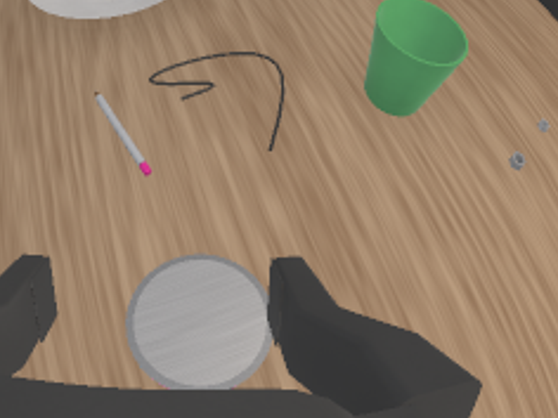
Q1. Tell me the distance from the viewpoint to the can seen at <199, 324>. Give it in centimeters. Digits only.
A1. 18.2

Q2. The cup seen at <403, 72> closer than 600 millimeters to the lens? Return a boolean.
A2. true

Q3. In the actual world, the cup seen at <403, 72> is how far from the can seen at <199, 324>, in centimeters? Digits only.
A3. 27.0

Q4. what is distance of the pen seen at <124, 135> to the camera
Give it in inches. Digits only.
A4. 13.5

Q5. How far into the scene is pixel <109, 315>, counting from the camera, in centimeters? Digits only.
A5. 28.9

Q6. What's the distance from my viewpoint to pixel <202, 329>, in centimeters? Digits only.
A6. 18.2

